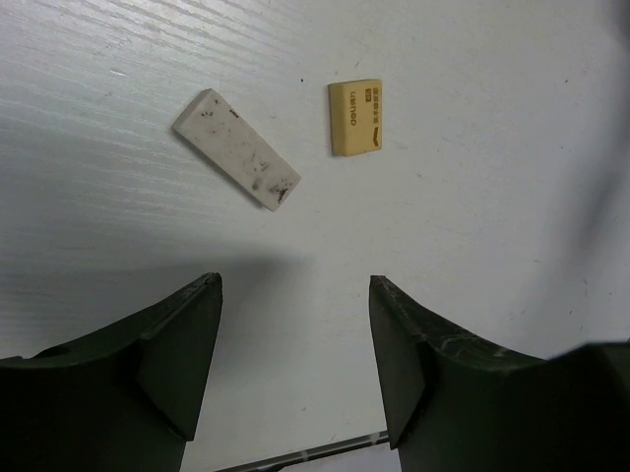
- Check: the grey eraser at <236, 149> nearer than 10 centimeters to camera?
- no
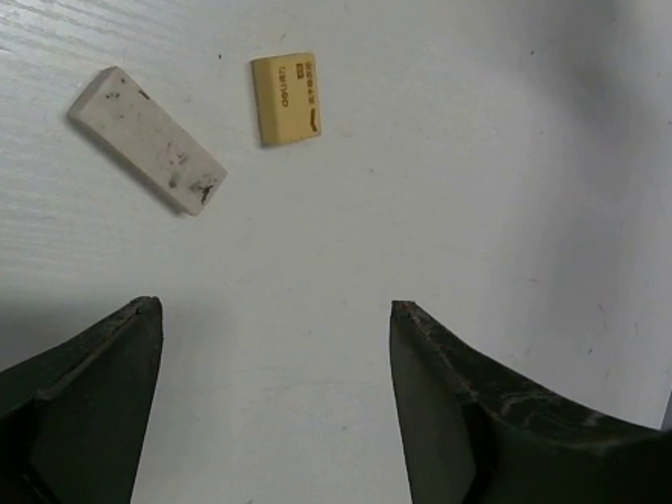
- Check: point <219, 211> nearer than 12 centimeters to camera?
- no
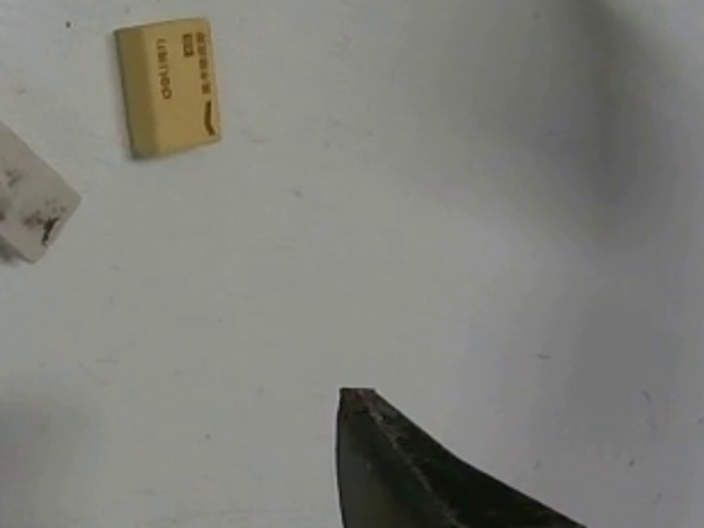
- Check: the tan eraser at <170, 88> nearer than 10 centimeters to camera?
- no
